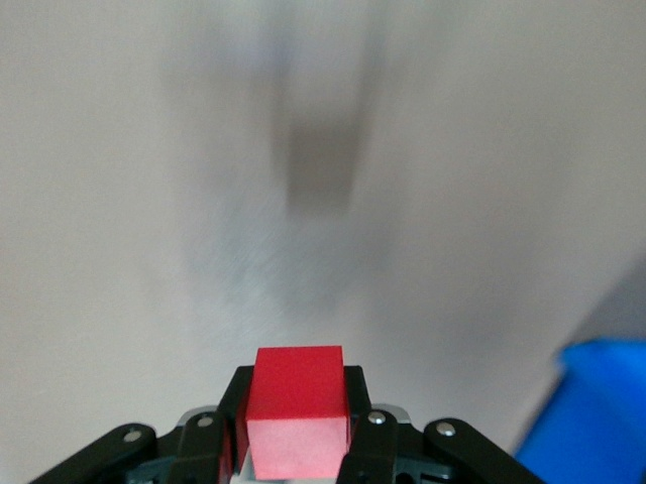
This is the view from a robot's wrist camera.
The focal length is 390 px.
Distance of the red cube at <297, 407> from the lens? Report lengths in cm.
The red cube at <297, 407> sits about 13.1 cm away.
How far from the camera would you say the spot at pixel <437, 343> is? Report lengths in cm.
30.0 cm from the camera.
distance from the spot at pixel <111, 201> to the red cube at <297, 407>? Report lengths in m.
Looks like 0.165 m.
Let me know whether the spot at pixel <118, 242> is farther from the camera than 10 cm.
Yes.
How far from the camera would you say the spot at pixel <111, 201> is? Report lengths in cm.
22.2 cm or so.
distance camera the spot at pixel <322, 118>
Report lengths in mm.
Roughly 209 mm from the viewpoint.
